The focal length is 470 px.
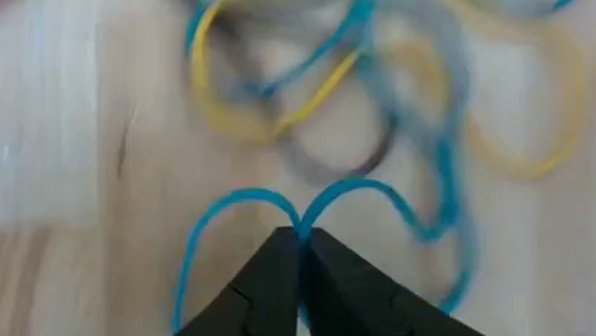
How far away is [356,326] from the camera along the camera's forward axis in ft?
0.219

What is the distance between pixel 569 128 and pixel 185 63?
131mm

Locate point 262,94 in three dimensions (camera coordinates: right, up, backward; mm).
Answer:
(-9, 19, -119)

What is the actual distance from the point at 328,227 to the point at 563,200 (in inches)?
3.51

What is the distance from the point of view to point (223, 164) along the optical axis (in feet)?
0.378

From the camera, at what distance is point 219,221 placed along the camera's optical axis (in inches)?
4.51

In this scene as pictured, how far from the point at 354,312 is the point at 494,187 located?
0.100m

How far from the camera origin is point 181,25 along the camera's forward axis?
11.1 centimetres

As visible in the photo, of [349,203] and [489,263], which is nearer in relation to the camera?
[349,203]

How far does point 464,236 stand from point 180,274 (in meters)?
0.087

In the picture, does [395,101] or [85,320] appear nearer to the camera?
[85,320]

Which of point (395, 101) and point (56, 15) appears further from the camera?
point (395, 101)

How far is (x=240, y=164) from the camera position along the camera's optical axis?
0.117 meters

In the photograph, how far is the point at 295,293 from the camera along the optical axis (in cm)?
7.4

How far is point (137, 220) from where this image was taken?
10.6cm

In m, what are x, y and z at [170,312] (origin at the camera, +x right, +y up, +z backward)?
(-0.031, -0.035, -0.109)

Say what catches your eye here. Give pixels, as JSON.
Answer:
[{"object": "teal band", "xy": [243, 201]}]

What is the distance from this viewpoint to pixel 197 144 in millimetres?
112
